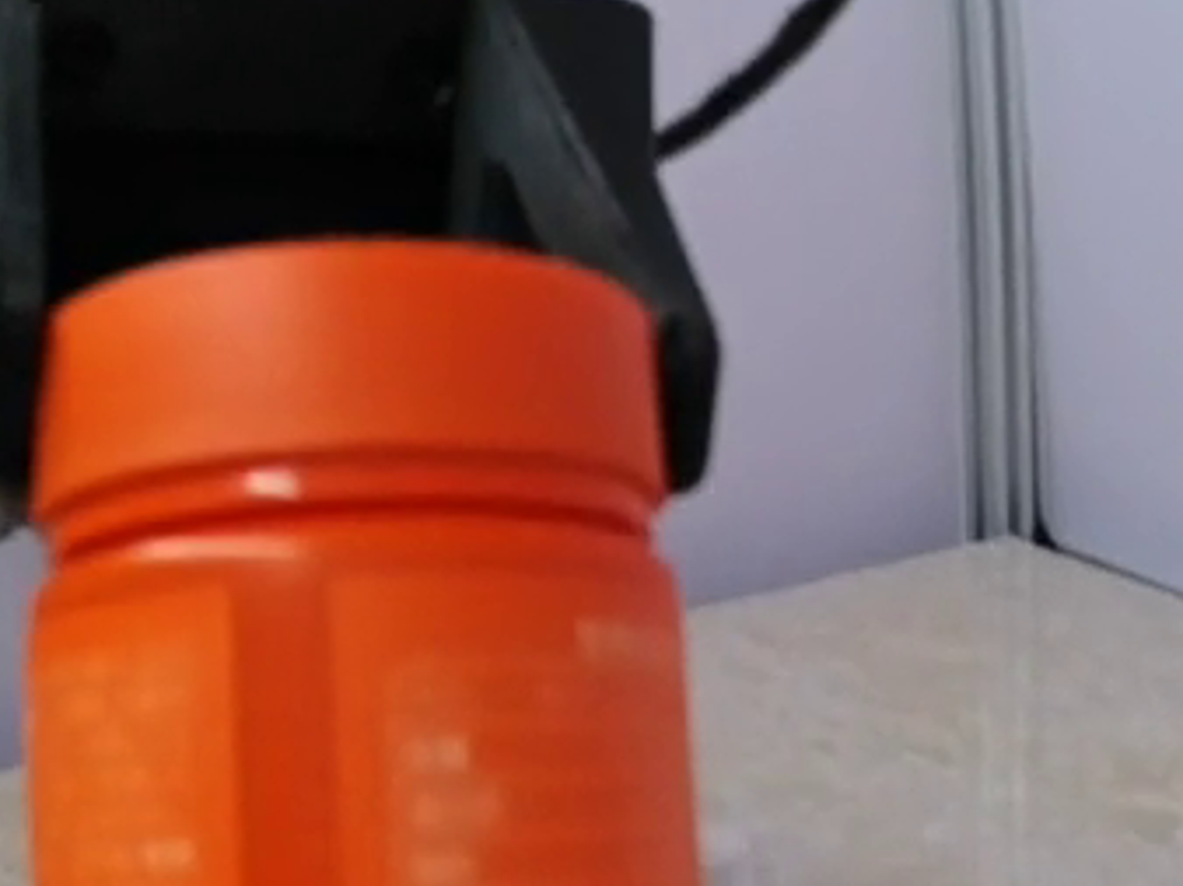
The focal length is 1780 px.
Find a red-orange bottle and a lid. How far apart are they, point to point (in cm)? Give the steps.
Red-orange bottle: pixel (369, 838), depth ≈ 11.3 cm
Lid: pixel (299, 348), depth ≈ 11.9 cm
Gap across the image ≈ 3.2 cm
Depth gap = 11.9 - 11.3 = 0.6 cm
Straight-line distance = √(gap across the image² + depth gap²) = √(3.2² + 0.6²) = 3.3 cm
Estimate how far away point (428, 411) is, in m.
0.119
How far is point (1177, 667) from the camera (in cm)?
80.4
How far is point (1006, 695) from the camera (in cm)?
79.2
